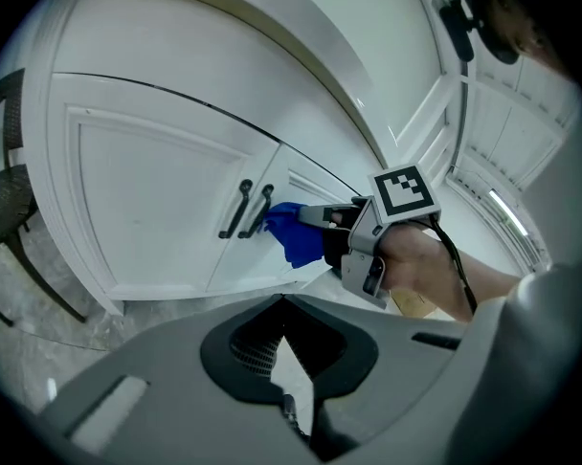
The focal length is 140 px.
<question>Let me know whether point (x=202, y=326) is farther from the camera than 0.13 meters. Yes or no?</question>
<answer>no</answer>
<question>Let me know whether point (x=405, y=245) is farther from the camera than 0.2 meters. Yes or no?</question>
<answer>no</answer>
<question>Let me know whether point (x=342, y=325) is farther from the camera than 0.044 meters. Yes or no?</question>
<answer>yes</answer>
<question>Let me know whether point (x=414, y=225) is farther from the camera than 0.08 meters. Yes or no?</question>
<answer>yes</answer>
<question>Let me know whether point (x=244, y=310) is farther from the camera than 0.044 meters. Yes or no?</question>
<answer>yes</answer>
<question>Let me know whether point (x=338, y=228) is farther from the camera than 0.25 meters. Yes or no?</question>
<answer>no</answer>
